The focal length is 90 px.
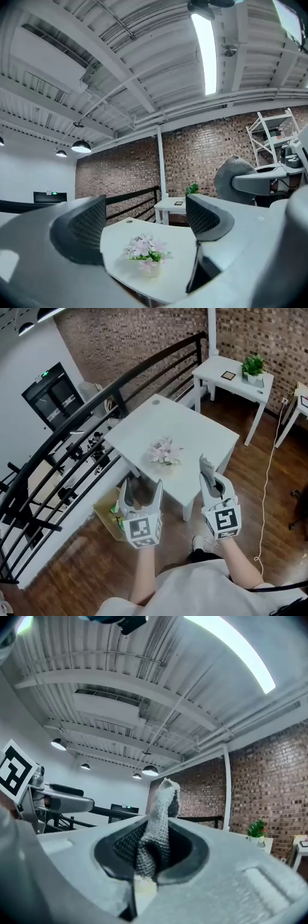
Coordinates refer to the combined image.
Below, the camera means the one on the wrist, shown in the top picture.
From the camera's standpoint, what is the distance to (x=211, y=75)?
0.893m

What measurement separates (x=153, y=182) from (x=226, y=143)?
6.460 ft

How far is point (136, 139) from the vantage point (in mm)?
2831

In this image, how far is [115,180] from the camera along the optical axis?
2.903 meters

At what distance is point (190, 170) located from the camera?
6.397ft

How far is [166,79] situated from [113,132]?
257.8 cm

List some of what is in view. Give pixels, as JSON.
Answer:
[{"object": "flower pot", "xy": [153, 268]}]

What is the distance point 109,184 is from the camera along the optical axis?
299.7 centimetres

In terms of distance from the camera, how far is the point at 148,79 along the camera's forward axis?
146.6cm

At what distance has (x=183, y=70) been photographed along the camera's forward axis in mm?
1294

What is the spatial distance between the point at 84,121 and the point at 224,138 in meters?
3.680

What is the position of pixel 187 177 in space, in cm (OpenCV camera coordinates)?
(74.7, 53.2, 194.4)

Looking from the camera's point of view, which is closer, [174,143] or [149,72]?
[149,72]

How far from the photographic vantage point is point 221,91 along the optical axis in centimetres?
166.5

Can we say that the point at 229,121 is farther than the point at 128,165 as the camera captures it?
No

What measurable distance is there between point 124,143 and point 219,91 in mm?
3150

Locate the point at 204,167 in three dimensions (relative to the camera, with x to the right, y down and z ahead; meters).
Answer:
(1.098, 0.295, 1.826)

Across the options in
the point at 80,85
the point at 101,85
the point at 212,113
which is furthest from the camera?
the point at 212,113
